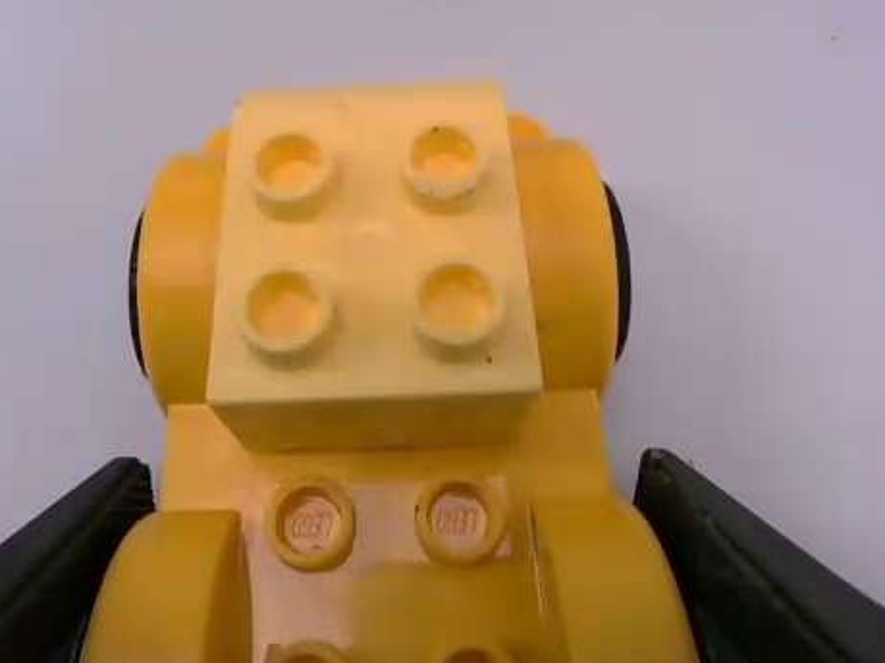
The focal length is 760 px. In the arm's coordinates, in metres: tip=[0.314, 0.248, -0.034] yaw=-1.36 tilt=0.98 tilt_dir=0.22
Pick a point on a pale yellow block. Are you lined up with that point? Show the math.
Pale yellow block: at (376, 197)
Where the gripper would land if lowered straight down: (391, 498)
Gap right in the image ≈ -0.001 m
Gap up in the image ≈ 0.023 m
Image right, in the arm's axes = (cos(yaw), sin(yaw)) = (cos(-1.36), sin(-1.36)) = (0.209, -0.978)
Image up, in the arm's axes = (-sin(yaw), cos(yaw)) = (0.978, 0.209)
Move = gap right × image right + gap up × image up = -0.001 × (0.209, -0.978) + 0.023 × (0.978, 0.209) = (0.022, 0.006) m
Goal = tip + move = (0.314, 0.248) + (0.022, 0.006) = (0.336, 0.254) m
Distance to move = √(0.022² + 0.006²) = 0.023 m
Lined up (within 0.02 m)? 0.023 ≥ 0.02, so no
